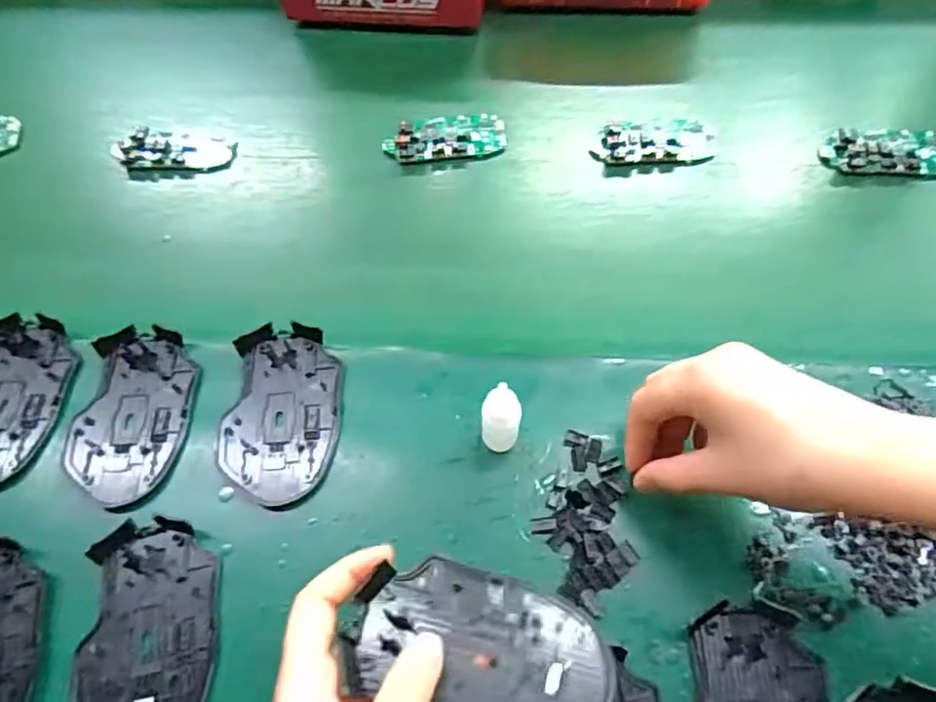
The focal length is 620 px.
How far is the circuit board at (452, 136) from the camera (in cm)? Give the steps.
Endpoints: (381, 145), (506, 134)
True size ≈ 10.4 cm
Size in pixels = √((506 − 381)² + (145 − 134)²) = 125 px
Depth = focal length × true size / size in pixels = 620 × 10.4 / 125 = 51.6 cm
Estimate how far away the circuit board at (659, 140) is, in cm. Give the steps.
Endpoints: (588, 151), (714, 148)
True size ≈ 10.2 cm
Size in pixels = √((714 − 588)² + (151 − 148)²) = 126 px
Depth = focal length × true size / size in pixels = 620 × 10.2 / 126 = 50.2 cm
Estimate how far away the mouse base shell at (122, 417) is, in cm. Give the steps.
Endpoints: (157, 325), (107, 509)
True size ≈ 12.1 cm
Size in pixels = √((157 − 107)² + (509 − 325)²) = 191 px
Depth = focal length × true size / size in pixels = 620 × 12.1 / 191 = 39.3 cm
